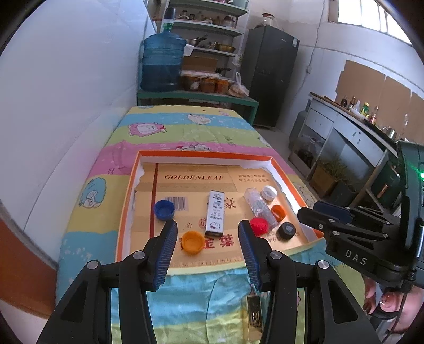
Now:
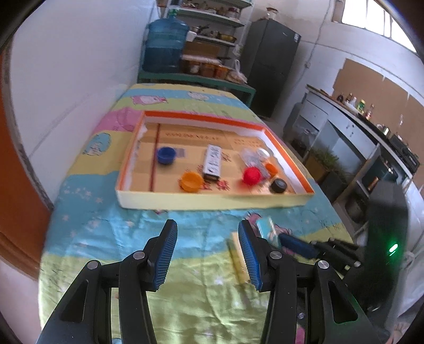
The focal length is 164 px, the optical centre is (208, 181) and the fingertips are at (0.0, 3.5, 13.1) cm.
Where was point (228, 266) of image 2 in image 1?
[231, 326]
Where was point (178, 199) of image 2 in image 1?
[180, 266]
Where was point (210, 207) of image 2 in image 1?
[213, 270]
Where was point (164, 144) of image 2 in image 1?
[162, 192]
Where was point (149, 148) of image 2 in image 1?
[146, 198]
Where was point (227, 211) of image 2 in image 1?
[231, 271]
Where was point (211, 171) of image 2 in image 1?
[213, 227]
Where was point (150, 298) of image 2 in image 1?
out of view
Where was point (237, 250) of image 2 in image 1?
[240, 310]
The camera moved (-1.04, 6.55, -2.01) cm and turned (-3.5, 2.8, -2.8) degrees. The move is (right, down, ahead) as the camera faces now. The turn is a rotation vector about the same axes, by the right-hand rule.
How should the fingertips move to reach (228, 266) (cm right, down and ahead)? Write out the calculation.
Match in image 1: (231, 326)
Lens distortion: too large to triangulate
Depth ~ 16.3 cm
Right of the camera ~ 2.2 cm
Down from the camera ~ 9.4 cm
From the fingertips = (right, down, depth) - fingertips = (2.2, 9.4, 16.3) - (0.0, 3.5, 13.1) = (2.2, 5.9, 3.2) cm
If I closed now, would that point be between the fingertips? no
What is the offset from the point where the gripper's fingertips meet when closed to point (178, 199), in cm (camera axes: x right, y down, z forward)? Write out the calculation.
Match in image 1: (180, 266)
Lens distortion: too large to triangulate
Depth ~ 18.2 cm
Right of the camera = (x - centre x) * depth / focal length = (178 - 208) * 18.2 / 164 = -3.3 cm
Down from the camera = (y - centre y) * depth / focal length = (199 - 181) * 18.2 / 164 = 2.0 cm
From the fingertips = (right, down, depth) - fingertips = (-3.3, 2.0, 18.2) - (0.0, 3.5, 13.1) = (-3.3, -1.5, 5.1) cm
If I closed now, would that point be between the fingertips? no
